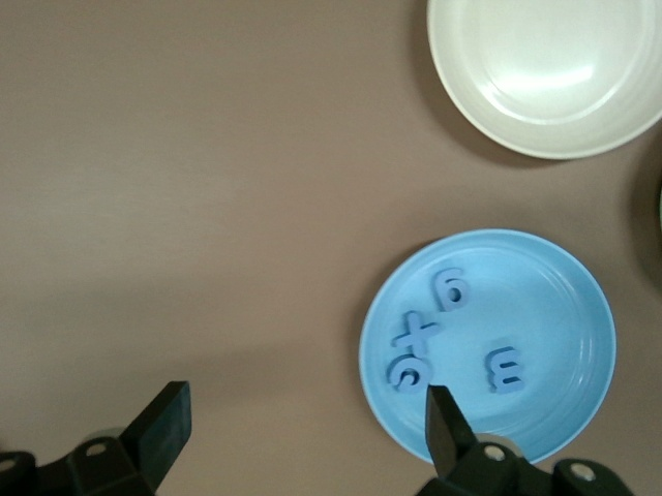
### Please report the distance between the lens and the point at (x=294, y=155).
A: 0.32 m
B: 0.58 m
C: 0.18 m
A

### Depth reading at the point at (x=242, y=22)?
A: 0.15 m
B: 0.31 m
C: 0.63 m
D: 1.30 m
B

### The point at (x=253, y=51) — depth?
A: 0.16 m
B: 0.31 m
B

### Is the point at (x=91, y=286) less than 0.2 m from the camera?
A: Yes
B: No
B

